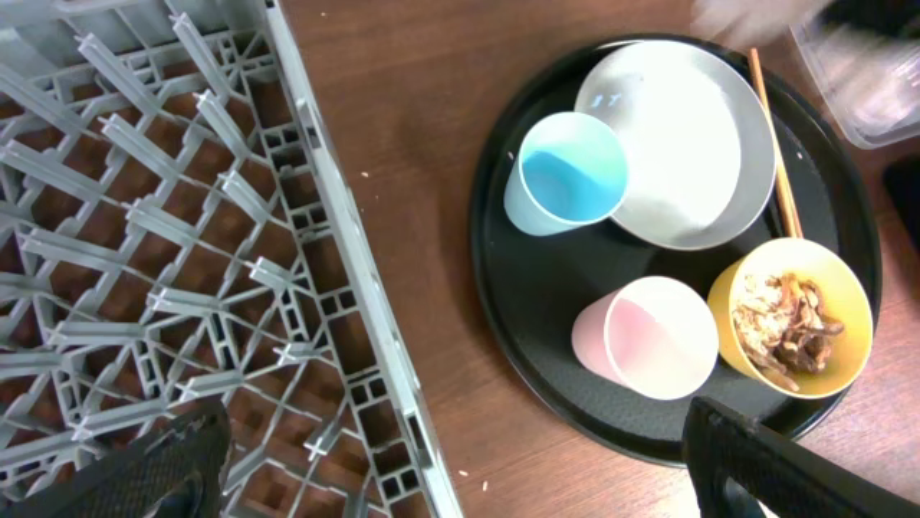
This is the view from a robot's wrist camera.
(1) If you compare how far the round tray near x=544, y=275 and the round yellow bowl near x=784, y=256 are from the gripper's fingertips, which one is farther?
Options: the round yellow bowl | the round tray
Solution: the round yellow bowl
(2) Hey, how would you shift the round tray near x=544, y=275 so it ends up where the grey rack near x=292, y=324 is? Use the camera's left/right, up/down and forward/back.
Options: left 0.19 meters, down 0.03 meters, back 0.04 meters | right 0.19 meters, up 0.03 meters, back 0.04 meters | right 0.19 meters, down 0.03 meters, back 0.04 meters | left 0.19 meters, up 0.03 meters, back 0.04 meters
Solution: left 0.19 meters, down 0.03 meters, back 0.04 meters
(3) With respect to the round yellow bowl near x=784, y=256, is the light-blue cup on the right or the left as seen in the photo?
Options: left | right
Solution: left
(4) Considering only the vertical axis of the image, is the light-blue cup down or up from the round yellow bowl near x=784, y=256?
Options: up | down
Solution: up
